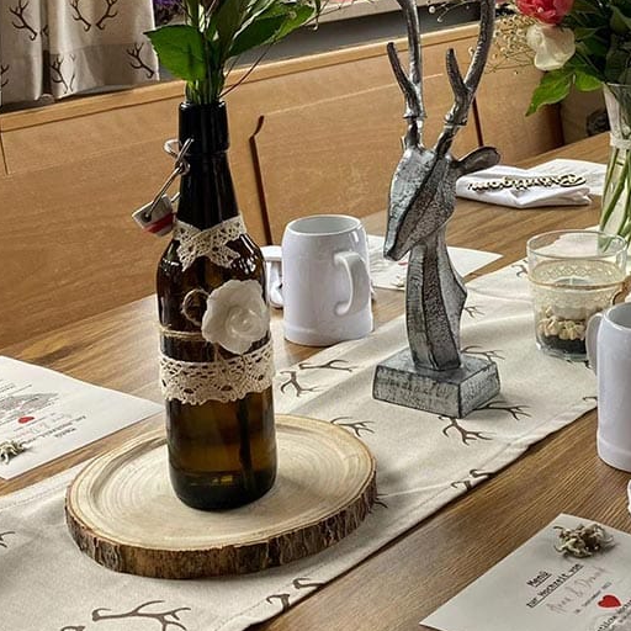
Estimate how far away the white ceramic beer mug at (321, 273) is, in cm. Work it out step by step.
Edge pixels: (323, 214), (322, 347)
True size ≈ 13.9 cm
Size in the image = sqrt((323 - 322)^2 + (347 - 214)^2) = 133 px
Focal length ≈ 1330 px
Distance from the camera = focal length * true size / size in the image = 1330 * 13.9 / 133 = 139.0 cm
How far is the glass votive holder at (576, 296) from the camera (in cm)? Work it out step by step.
Edge pixels: (577, 230), (577, 360)
True size ≈ 13.2 cm
Size in the image = 360 - 230 = 130 px
Distance from the camera = focal length * true size / size in the image = 1330 * 13.2 / 130 = 135.0 cm
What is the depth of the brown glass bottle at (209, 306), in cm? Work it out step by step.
Edge pixels: (201, 104), (224, 509)
True size ≈ 29.5 cm
Size in the image = sqrt((224 - 201)^2 + (509 - 104)^2) = 406 px
Distance from the camera = focal length * true size / size in the image = 1330 * 29.5 / 406 = 96.6 cm
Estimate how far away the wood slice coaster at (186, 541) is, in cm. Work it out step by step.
Edge pixels: (66, 522), (377, 475)
True size ≈ 23.1 cm
Size in the image = sqrt((377 - 66)^2 + (522 - 475)^2) = 315 px
Distance from the camera = focal length * true size / size in the image = 1330 * 23.1 / 315 = 97.5 cm
